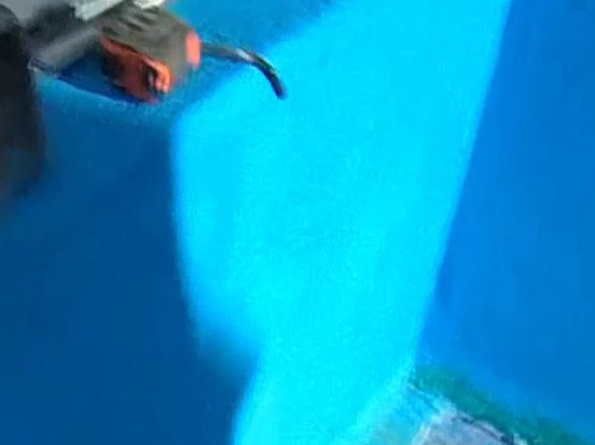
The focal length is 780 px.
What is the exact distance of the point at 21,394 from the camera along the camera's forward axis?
109.7 cm

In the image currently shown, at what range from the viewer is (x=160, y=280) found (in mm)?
1049

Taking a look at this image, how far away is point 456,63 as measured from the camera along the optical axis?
45.04 inches

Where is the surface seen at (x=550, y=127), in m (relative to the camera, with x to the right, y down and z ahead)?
(0.428, -0.158, 1.397)

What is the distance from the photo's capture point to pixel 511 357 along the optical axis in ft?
5.22

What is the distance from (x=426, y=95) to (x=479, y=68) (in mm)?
102

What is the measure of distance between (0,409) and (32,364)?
89mm

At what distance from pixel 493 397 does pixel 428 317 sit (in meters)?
0.25

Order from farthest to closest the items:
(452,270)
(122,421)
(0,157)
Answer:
(452,270), (122,421), (0,157)

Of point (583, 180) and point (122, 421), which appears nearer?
point (122, 421)

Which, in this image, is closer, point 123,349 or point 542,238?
point 123,349

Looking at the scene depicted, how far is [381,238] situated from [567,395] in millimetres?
608

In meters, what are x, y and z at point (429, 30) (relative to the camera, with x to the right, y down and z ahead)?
(0.165, -0.240, 1.034)

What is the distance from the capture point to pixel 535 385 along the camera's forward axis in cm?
161.1

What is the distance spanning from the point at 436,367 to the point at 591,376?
1.103 feet

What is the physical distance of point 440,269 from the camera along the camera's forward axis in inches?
57.36

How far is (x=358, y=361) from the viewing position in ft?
4.65

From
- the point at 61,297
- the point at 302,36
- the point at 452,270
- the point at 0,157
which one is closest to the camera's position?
the point at 0,157

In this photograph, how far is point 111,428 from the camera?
1.16 m

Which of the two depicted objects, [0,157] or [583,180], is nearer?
[0,157]

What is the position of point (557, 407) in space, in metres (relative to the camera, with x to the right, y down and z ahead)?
(0.531, 0.381, 1.623)

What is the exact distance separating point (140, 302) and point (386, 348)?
55.6 centimetres

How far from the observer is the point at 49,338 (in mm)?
1061
